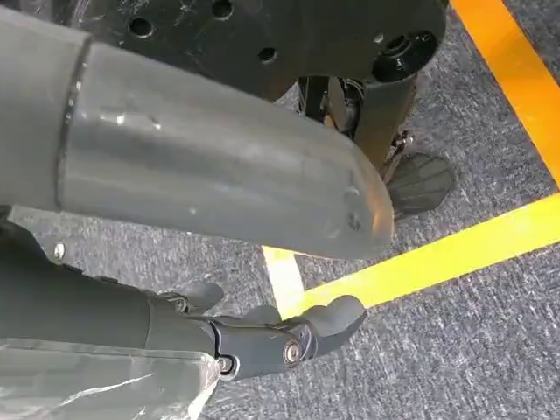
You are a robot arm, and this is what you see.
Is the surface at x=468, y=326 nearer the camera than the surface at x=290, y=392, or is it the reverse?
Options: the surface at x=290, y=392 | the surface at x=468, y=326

the surface at x=468, y=326

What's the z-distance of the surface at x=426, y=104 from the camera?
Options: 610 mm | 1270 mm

610 mm

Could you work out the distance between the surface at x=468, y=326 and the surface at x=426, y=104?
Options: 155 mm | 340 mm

340 mm

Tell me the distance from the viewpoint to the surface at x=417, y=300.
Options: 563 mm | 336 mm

563 mm

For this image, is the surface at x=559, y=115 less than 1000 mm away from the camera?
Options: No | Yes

Yes

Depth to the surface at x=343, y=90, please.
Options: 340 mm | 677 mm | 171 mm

340 mm

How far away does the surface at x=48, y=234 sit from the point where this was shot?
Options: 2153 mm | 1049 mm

1049 mm

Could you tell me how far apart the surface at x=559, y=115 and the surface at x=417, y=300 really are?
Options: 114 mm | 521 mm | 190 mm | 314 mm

314 mm

